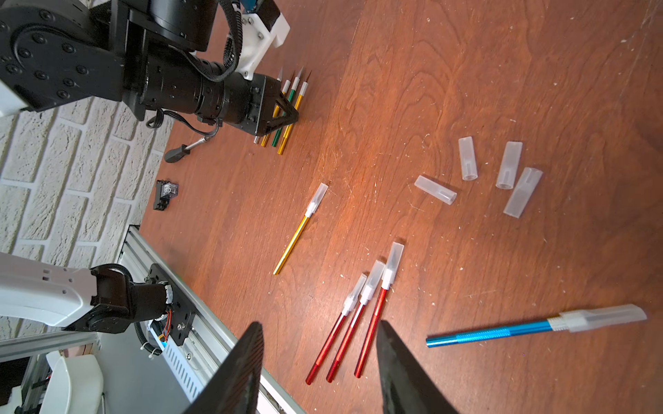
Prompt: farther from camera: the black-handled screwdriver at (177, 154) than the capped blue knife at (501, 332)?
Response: Yep

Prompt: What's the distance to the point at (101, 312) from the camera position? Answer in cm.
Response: The depth is 36.0 centimeters.

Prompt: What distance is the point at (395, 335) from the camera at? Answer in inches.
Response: About 3.3 inches.

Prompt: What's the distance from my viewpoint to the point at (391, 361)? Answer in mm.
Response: About 78 millimeters.

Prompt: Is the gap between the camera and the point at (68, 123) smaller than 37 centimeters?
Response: Nope

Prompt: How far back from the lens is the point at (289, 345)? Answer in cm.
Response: Roughly 30.6 centimeters.

